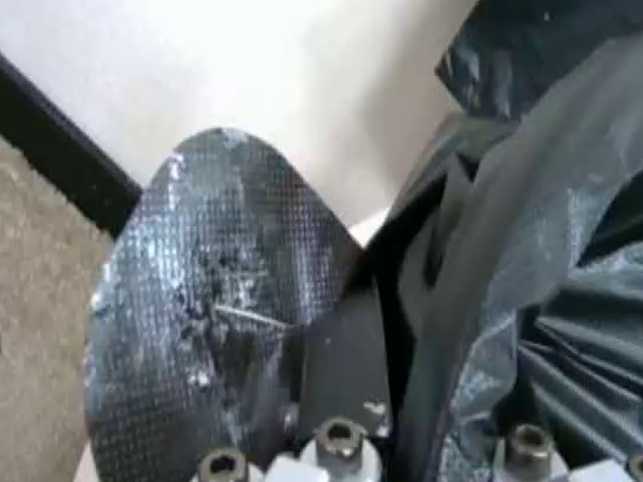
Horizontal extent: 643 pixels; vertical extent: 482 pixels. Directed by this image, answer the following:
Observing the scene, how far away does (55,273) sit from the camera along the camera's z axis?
0.52 metres

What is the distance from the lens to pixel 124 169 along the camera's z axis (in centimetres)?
55.5

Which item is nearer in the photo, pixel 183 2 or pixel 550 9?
pixel 550 9

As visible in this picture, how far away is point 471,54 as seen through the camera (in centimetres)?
38.7

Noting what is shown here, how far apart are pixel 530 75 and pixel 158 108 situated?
315 mm

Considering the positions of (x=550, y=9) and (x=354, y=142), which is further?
(x=354, y=142)

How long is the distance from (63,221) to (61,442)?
16.6cm

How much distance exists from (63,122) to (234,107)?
15.5 centimetres

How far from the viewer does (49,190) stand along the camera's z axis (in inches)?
21.64

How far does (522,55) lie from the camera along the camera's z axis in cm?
37.8

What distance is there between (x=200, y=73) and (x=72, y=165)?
0.14 metres

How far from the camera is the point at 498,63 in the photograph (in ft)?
1.26

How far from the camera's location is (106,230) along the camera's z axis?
57.2cm

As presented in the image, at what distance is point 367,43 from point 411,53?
3.6 cm

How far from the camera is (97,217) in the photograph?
567 mm

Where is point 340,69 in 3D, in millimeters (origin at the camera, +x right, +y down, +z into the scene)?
(17, -106, 491)

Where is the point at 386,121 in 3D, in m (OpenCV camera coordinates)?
(0.057, -0.077, 0.507)

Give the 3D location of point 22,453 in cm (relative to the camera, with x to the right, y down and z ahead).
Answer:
(-22.3, 12.0, 42.9)

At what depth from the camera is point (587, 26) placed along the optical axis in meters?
0.36

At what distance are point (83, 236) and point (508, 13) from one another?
40.4cm
